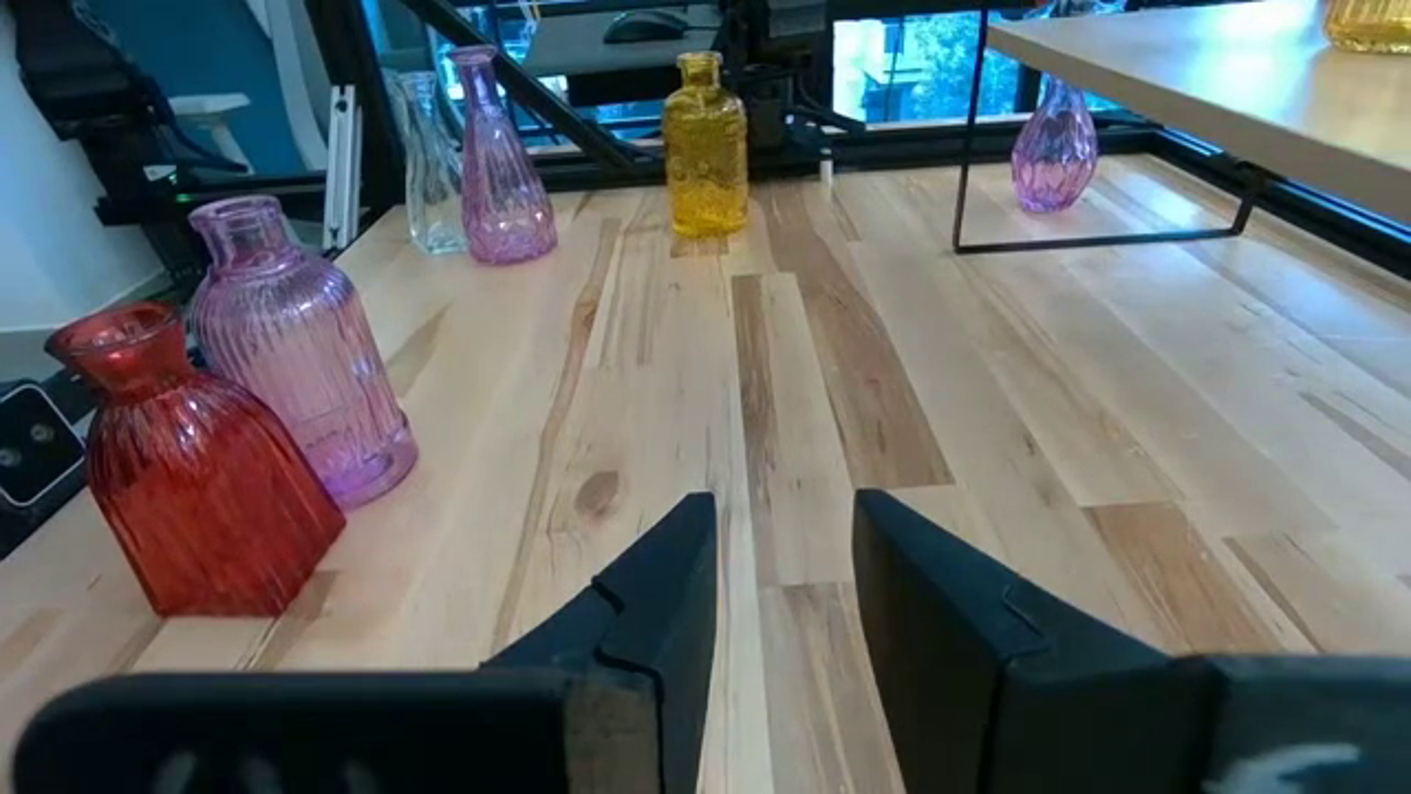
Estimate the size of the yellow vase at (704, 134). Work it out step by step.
Physical size ≈ 13.0 cm
Edge pixels: (704, 54), (704, 234)
Size in the image = 234 − 54 = 180 px
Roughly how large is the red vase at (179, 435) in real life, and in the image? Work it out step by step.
Physical size ≈ 11.8 cm
Edge pixels: (113, 311), (276, 614)
Size in the image = √((276 − 113)² + (614 − 311)²) = 344 px
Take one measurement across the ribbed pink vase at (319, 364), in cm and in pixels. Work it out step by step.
Physical size ≈ 12.0 cm
Edge pixels: (207, 246), (413, 464)
Size in the image = √((413 − 207)² + (464 − 246)²) = 300 px
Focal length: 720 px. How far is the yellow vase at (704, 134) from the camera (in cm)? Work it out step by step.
Depth = focal length × physical size ÷ size in the image = 720 × 13.0 ÷ 180 = 52.0 cm
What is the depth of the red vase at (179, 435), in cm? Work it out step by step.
Depth = focal length × physical size ÷ size in the image = 720 × 11.8 ÷ 344 = 24.7 cm
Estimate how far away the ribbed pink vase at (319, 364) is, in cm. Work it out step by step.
Depth = focal length × physical size ÷ size in the image = 720 × 12.0 ÷ 300 = 28.8 cm
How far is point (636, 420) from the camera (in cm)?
36.0
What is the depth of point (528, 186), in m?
0.529
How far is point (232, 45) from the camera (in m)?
1.583
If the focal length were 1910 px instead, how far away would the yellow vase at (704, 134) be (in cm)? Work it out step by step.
Depth = focal length × physical size ÷ size in the image = 1910 × 13.0 ÷ 180 = 137.9 cm
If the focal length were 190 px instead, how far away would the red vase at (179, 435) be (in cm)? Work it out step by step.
Depth = focal length × physical size ÷ size in the image = 190 × 11.8 ÷ 344 = 6.5 cm
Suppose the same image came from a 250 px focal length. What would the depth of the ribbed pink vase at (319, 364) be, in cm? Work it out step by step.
Depth = focal length × physical size ÷ size in the image = 250 × 12.0 ÷ 300 = 10.0 cm
